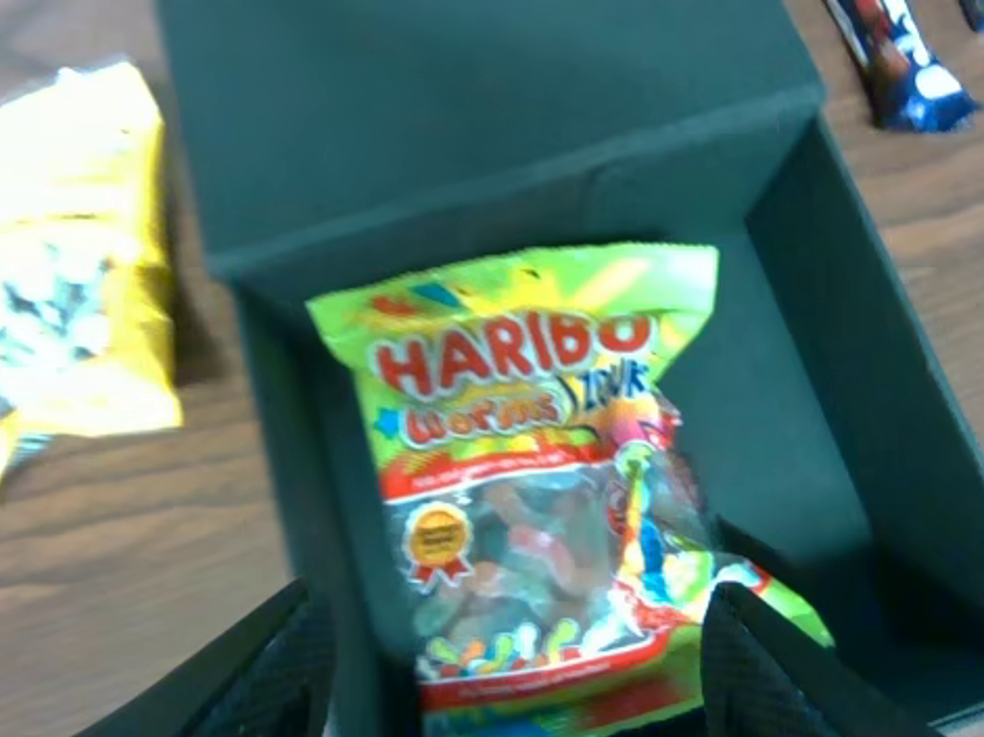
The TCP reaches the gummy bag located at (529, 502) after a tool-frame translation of 0.7 cm to the right, 7.3 cm down and 12.5 cm forward.
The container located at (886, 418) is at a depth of 22.6 cm.
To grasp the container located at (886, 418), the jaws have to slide right.
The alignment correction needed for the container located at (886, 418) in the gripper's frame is 12.6 cm to the right and 4.0 cm down.
